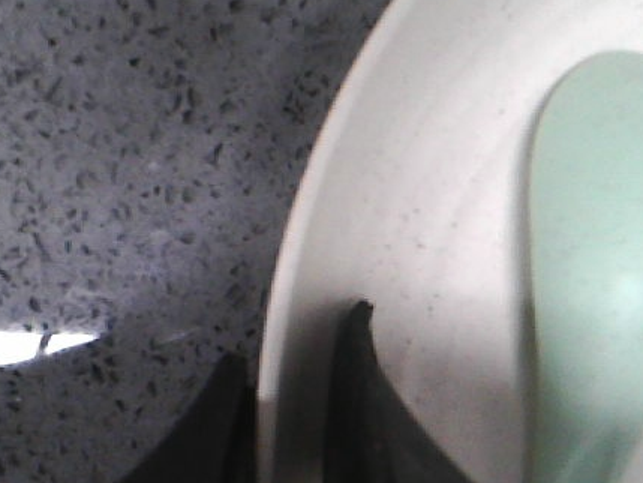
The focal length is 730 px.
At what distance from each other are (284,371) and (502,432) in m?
0.05

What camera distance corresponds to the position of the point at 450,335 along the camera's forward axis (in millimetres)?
139

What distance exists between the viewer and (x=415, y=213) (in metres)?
0.13

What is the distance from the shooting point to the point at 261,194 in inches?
5.29

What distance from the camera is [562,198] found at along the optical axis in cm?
13.7

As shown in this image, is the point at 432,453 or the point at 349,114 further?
the point at 349,114

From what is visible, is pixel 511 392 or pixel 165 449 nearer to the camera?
pixel 165 449

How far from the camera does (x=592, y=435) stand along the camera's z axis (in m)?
0.14

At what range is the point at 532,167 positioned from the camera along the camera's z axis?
13.7cm

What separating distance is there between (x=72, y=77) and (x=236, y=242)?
1.61 inches

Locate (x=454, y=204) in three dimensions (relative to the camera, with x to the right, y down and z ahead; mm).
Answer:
(25, -7, 136)

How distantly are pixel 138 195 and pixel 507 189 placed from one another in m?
0.07

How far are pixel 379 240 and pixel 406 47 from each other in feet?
0.11

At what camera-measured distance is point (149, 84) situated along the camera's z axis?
132mm

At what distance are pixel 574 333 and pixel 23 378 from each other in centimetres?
10.1

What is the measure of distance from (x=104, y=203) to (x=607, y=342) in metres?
0.10

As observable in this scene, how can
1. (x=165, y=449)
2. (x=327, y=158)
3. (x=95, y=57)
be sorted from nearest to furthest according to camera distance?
(x=165, y=449)
(x=327, y=158)
(x=95, y=57)

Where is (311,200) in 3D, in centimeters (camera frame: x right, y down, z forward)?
(-0.2, -0.6, 10.7)

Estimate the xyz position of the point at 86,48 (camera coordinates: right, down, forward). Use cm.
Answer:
(-4.2, -3.4, 13.0)

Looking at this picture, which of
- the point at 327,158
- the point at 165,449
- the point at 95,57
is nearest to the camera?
the point at 165,449

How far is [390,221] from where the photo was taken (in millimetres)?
129

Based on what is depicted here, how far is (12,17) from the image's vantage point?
129mm

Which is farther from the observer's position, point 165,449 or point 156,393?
point 156,393
